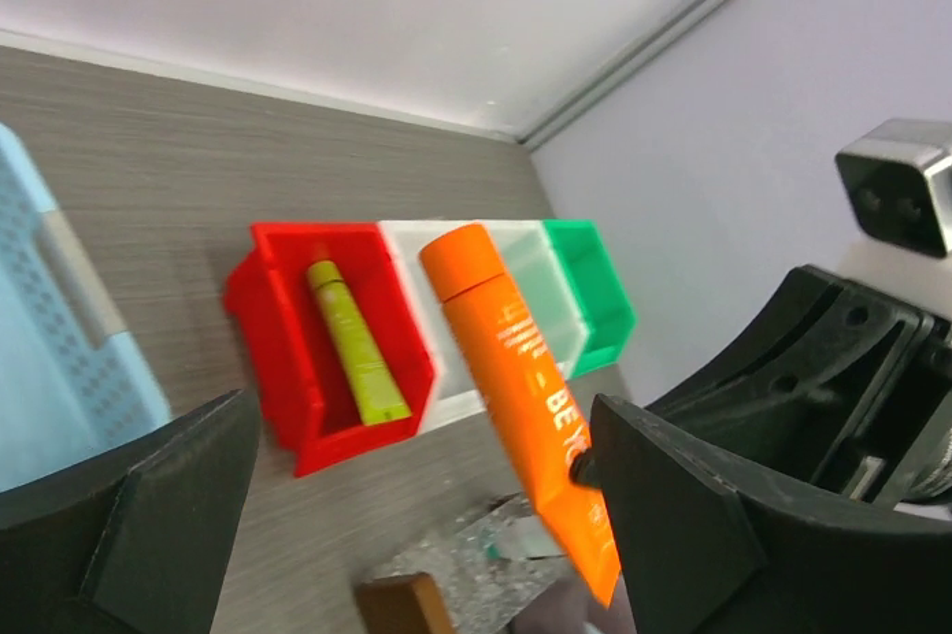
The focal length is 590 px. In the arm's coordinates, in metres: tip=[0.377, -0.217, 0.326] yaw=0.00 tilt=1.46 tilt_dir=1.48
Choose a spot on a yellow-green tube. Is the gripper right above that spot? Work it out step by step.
Yellow-green tube: pixel (356, 343)
Spot straight below the gripper: (109, 575)
Error right in the image: about 0.130 m
Error up in the image: about 0.187 m
Image right, in the arm's axes = (cos(yaw), sin(yaw)) = (cos(0.00), sin(0.00)) = (1.000, 0.000)
Image up, in the arm's axes = (-sin(yaw), cos(yaw)) = (0.000, 1.000)
Move = error right * image right + error up * image up = 0.130 * (1.000, 0.000) + 0.187 * (0.000, 1.000) = (0.130, 0.187) m
Goal = tip + move = (0.377, -0.217) + (0.130, 0.187) = (0.507, -0.030) m
Length of the move = sqrt(0.130^2 + 0.187^2) = 0.228 m
Lined up (within 0.02 m)? 0.228 >= 0.02, so no
